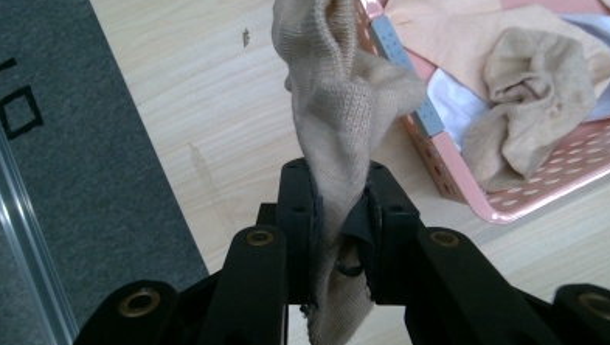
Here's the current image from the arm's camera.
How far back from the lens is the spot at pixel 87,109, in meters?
Approx. 0.93 m

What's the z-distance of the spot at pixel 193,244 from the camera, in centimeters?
Approx. 92 cm

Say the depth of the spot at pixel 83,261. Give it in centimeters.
Approx. 93 cm

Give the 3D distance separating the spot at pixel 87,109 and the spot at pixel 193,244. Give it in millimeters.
Approx. 482 mm

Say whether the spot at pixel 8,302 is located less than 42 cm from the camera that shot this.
Nope

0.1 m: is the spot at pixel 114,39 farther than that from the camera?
Yep

